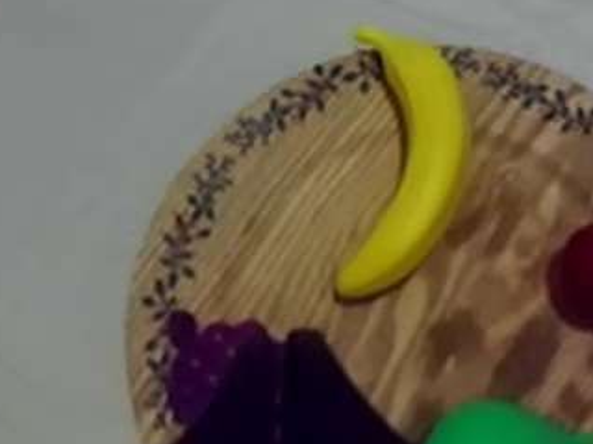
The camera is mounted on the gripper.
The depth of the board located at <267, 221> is 40.6 centimeters.
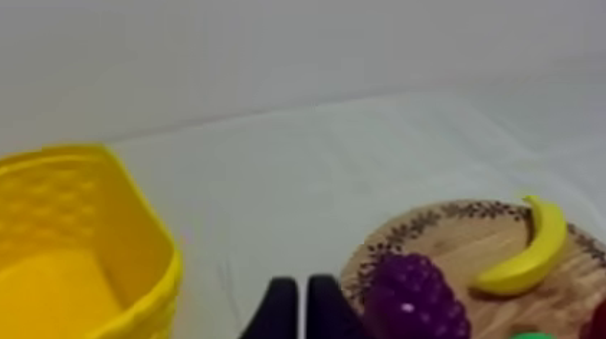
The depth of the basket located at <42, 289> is 46.9 centimeters.
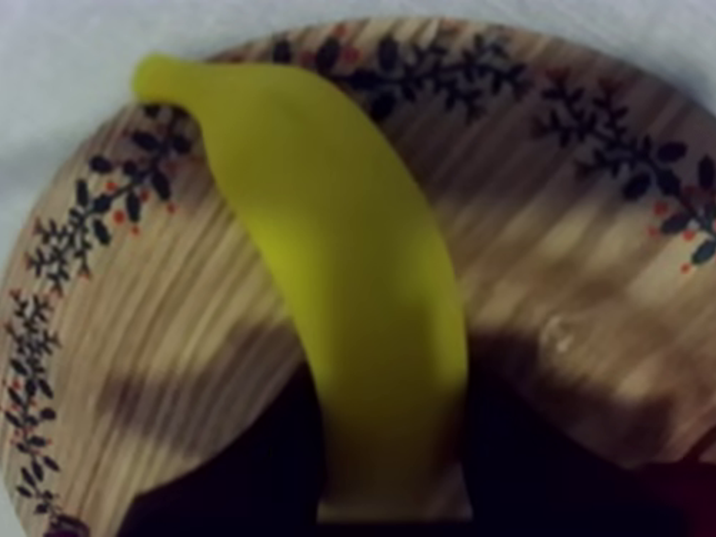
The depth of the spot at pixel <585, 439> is 15.0 centimeters.
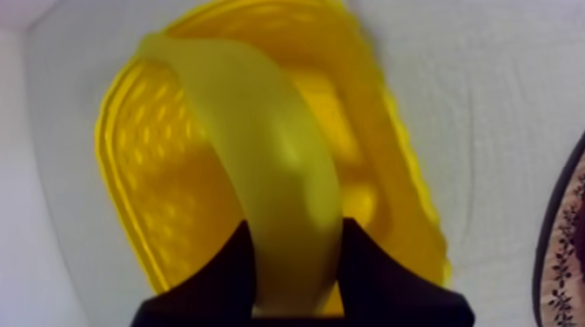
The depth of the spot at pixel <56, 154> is 36.8 centimeters.
